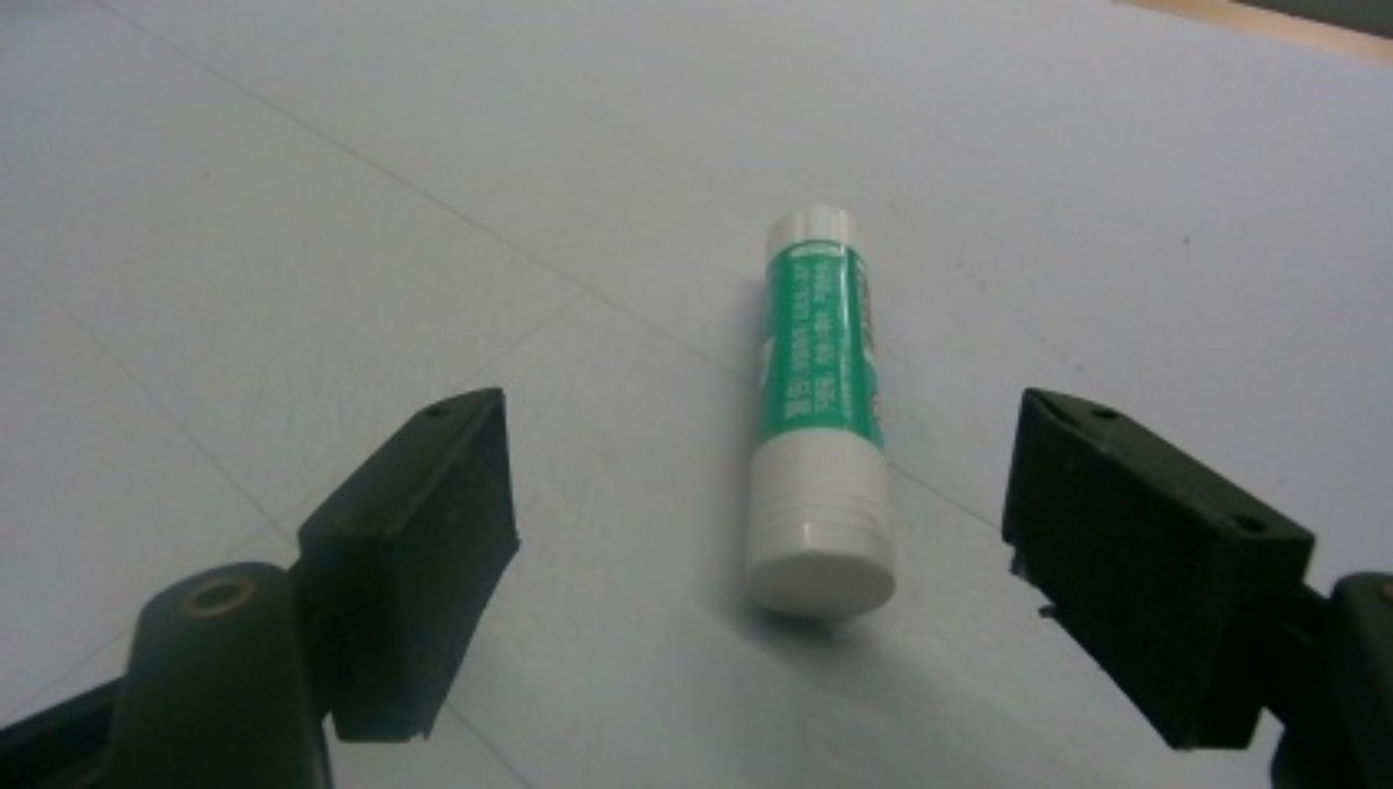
How much is the width of the glue stick in inches? 0.9 inches
